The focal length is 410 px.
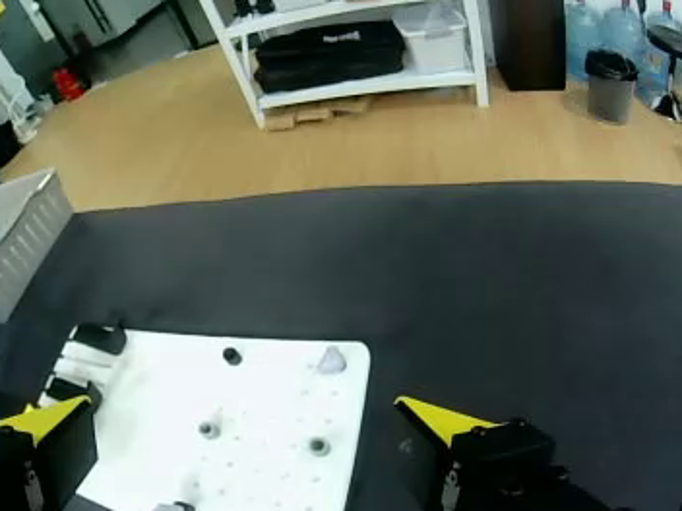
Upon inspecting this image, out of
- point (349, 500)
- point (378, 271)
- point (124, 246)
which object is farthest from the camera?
point (124, 246)

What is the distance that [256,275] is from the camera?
36.0cm

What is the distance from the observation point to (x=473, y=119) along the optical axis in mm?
1711

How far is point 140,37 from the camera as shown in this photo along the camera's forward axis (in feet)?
10.839

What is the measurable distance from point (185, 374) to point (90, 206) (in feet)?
7.059

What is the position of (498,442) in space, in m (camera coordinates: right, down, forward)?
(0.036, 0.039, 0.077)

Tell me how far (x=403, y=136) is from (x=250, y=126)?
0.854 metres

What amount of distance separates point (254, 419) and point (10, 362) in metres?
0.328

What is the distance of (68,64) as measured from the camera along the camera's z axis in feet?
10.949

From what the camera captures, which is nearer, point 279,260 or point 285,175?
point 279,260

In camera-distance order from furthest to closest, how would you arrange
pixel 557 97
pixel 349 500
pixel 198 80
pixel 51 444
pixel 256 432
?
pixel 198 80, pixel 557 97, pixel 256 432, pixel 349 500, pixel 51 444

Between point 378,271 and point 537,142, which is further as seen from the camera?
point 537,142

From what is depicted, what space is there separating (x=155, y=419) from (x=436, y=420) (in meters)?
0.256

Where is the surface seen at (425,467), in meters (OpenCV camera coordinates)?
(0.022, 0.050, 0.089)

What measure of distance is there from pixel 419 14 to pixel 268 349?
1908mm

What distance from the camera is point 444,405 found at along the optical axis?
251 millimetres

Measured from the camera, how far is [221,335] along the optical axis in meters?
0.324

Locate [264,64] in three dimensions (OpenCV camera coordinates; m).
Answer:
(-0.346, -0.953, 1.862)

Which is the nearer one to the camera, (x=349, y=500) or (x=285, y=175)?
(x=349, y=500)

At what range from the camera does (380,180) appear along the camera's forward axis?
1580 millimetres

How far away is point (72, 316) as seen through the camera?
37.8cm

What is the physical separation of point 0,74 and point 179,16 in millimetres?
2204

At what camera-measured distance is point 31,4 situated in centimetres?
267.9
